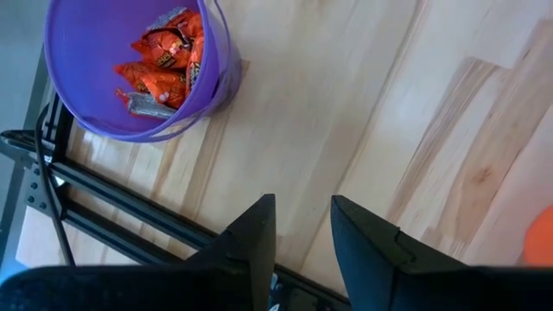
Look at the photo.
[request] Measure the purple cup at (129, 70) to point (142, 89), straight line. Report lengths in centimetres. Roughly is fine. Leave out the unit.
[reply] 2
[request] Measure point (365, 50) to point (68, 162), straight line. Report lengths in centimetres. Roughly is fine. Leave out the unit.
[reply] 39
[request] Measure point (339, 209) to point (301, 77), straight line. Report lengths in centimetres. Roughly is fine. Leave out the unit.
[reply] 23
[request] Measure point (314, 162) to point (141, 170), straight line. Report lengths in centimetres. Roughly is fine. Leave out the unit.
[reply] 22
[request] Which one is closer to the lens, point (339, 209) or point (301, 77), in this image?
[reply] point (339, 209)
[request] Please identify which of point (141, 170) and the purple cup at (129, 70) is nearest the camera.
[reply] purple cup at (129, 70)
